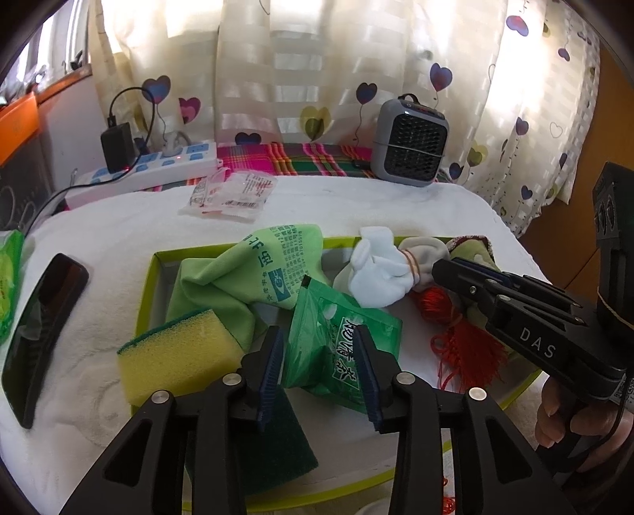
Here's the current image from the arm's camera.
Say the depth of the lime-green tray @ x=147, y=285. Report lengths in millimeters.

123 millimeters

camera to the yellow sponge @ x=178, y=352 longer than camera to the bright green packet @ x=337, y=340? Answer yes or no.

no

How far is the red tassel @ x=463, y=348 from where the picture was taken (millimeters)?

141 millimeters

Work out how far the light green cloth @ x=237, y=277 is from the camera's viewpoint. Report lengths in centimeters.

13.5 centimeters

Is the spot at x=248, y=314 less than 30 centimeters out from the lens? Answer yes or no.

yes

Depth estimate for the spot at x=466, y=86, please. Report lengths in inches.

12.6 inches

